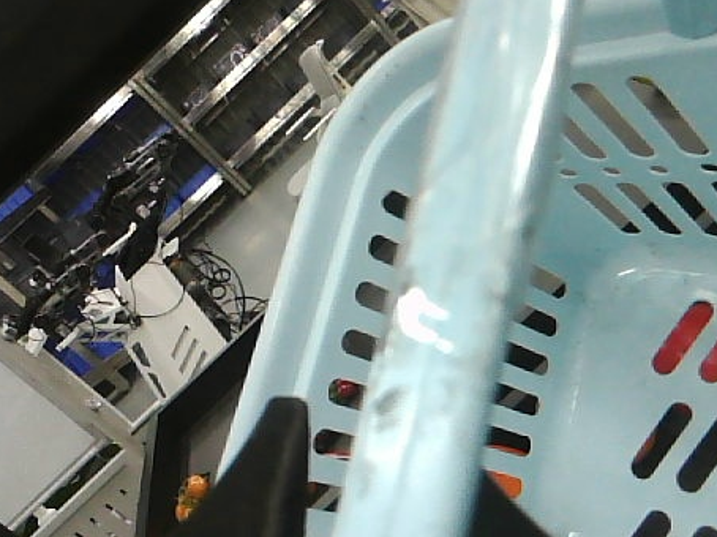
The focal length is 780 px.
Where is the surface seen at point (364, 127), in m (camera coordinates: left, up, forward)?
(-0.002, 0.046, 0.253)

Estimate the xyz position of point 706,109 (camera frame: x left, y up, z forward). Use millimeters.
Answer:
(-97, 44, 219)

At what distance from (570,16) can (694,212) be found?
0.227 metres

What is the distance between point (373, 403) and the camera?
82 mm

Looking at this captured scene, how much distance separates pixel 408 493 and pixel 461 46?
53mm

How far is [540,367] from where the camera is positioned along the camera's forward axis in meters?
0.336

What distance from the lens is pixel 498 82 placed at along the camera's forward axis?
9.0 centimetres

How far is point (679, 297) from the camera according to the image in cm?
31.4

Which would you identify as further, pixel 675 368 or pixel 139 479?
pixel 139 479

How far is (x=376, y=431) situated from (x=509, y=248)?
0.99 inches

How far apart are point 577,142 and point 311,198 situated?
95 mm

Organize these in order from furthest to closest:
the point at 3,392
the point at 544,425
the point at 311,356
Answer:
1. the point at 3,392
2. the point at 544,425
3. the point at 311,356

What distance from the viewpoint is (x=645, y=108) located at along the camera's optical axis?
235 mm

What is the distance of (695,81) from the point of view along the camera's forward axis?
0.209m

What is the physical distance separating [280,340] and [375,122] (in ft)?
0.257

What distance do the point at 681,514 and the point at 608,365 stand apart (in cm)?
6.2

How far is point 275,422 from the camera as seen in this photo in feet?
0.342

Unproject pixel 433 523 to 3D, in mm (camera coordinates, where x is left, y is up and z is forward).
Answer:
(-7, -24, 75)

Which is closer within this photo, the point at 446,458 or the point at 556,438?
the point at 446,458

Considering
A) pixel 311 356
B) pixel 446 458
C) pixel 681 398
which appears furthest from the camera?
pixel 681 398

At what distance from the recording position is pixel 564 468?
32.0 cm

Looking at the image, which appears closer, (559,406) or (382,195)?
(382,195)

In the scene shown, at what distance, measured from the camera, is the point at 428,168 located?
0.091m
